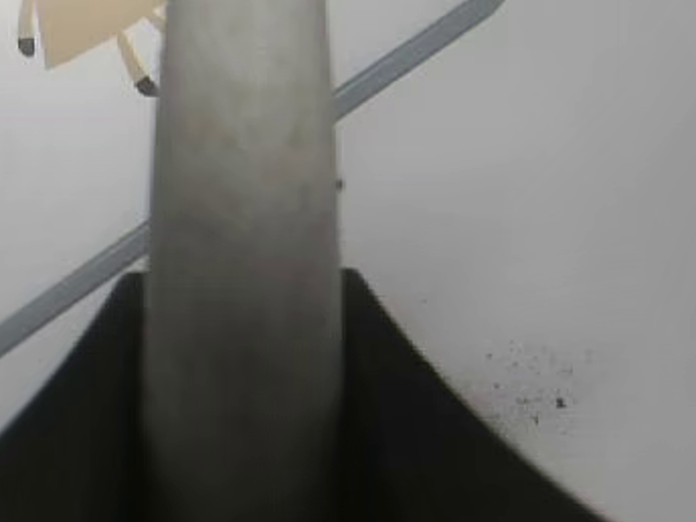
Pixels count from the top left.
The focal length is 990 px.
Q: Distance of the spot at pixel (492, 492) from the lens, in centimeters? Format: JSON
A: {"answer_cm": 7.7}
Q: How much distance separates the camera from the spot at pixel (83, 146), in centimeters? Format: JSON
A: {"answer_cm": 30.5}
Q: What's the depth of the spot at pixel (179, 460) in this frame, in centimeters? Format: JSON
A: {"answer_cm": 9.3}
Q: Depth of the spot at pixel (634, 257) from the viewer, in centimeters? Format: JSON
A: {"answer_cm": 34.6}
